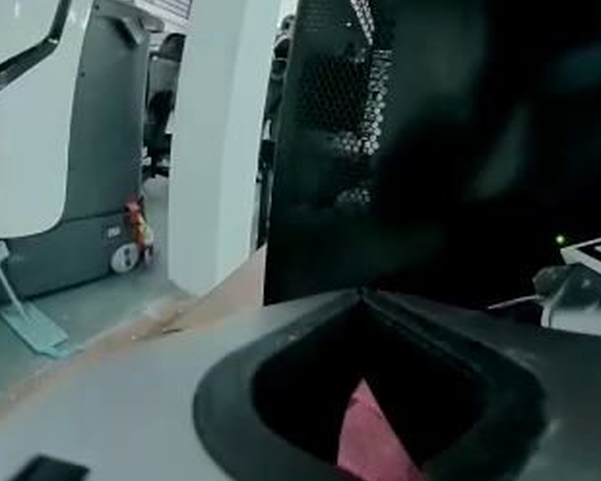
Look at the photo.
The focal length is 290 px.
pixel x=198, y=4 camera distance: 31.5 inches
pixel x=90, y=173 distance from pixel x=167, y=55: 46.8 inches
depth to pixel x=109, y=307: 44.4 inches
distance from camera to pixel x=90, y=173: 37.8 inches
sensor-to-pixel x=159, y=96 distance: 71.0 inches
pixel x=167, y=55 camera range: 64.6 inches
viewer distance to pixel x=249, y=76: 35.0 inches
